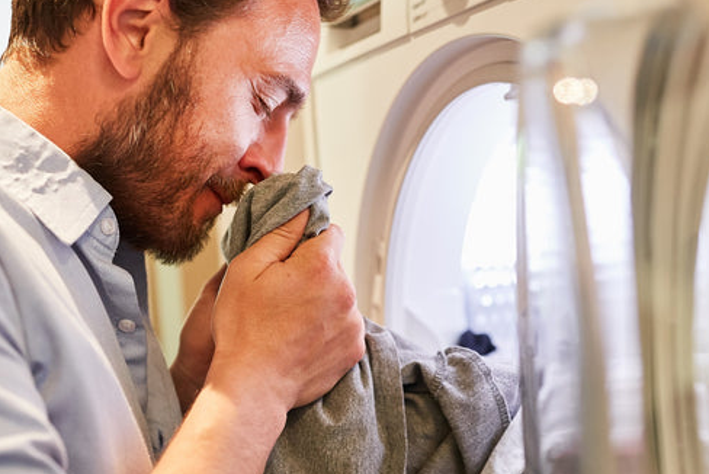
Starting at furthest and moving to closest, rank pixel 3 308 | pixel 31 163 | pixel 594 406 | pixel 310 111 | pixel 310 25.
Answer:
pixel 310 111, pixel 310 25, pixel 31 163, pixel 3 308, pixel 594 406

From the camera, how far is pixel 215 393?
0.69 meters

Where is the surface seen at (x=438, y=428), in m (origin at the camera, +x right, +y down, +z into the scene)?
(0.08, 0.18, 0.90)

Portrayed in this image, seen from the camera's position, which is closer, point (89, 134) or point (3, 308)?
point (3, 308)

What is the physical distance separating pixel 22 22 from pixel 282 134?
0.25 m

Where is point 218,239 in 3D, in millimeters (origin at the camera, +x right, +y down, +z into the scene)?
(-243, 5, 1762)

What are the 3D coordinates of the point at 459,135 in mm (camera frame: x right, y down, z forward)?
(117, -111, 1117)

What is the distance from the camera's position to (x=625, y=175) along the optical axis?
530 mm

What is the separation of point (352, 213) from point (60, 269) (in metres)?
0.52

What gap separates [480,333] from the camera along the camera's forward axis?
1.12m

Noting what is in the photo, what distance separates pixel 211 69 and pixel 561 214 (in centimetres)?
41

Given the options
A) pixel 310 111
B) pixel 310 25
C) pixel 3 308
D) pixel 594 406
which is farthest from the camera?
pixel 310 111

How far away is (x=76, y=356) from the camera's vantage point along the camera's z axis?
65 cm

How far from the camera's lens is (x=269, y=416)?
2.28ft

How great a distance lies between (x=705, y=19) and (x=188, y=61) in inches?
20.7

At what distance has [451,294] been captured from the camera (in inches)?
46.9

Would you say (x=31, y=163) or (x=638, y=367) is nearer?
(x=638, y=367)

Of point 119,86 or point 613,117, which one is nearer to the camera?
point 613,117

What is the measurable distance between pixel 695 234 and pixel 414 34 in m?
0.59

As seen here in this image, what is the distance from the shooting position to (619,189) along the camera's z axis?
0.53 meters

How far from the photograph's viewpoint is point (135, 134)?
0.82 meters

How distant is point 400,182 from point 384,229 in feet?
0.20

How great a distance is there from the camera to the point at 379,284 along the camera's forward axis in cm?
117
